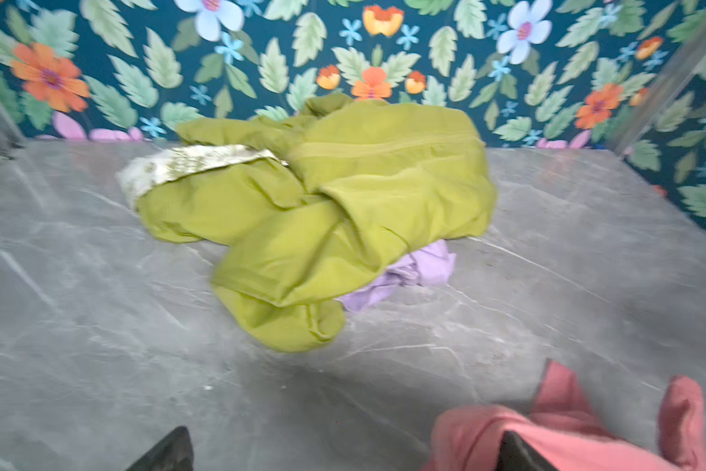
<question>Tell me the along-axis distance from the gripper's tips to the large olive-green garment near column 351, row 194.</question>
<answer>8.9 inches</answer>
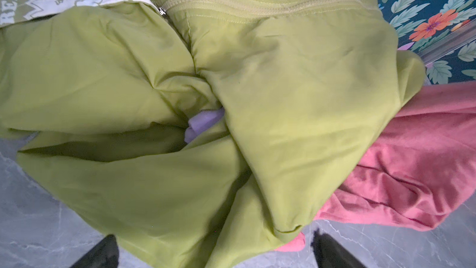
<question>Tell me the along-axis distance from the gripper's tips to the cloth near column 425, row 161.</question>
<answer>3.5 inches</answer>
